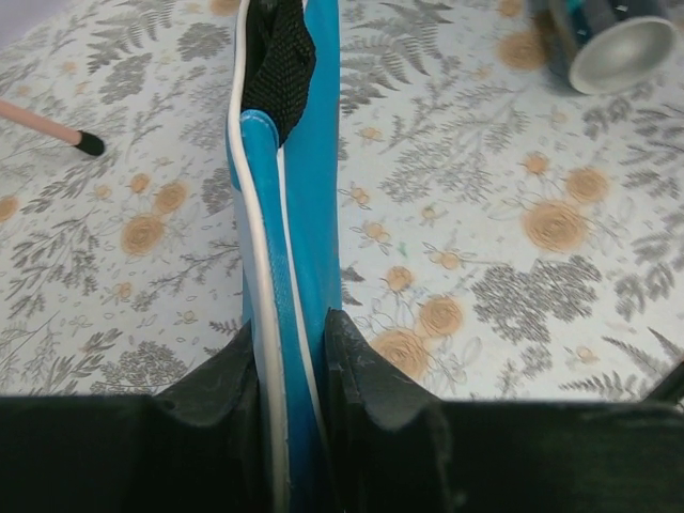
What's the z-distance of pixel <250, 391> from the camera, in cm? Roughly is fine.
8 centimeters.
Distance of pixel <679, 125> from the lens, in cm? Roughly is fine.
36 centimeters.
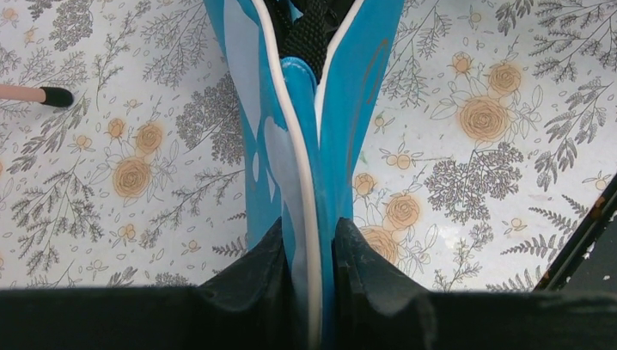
What's the z-distance of pixel <279, 189> from the camera, in cm? Roughly is fine.
10 centimeters.
Distance of pixel <492, 164> from the lens, in cm? Roughly is fine.
30 centimeters.
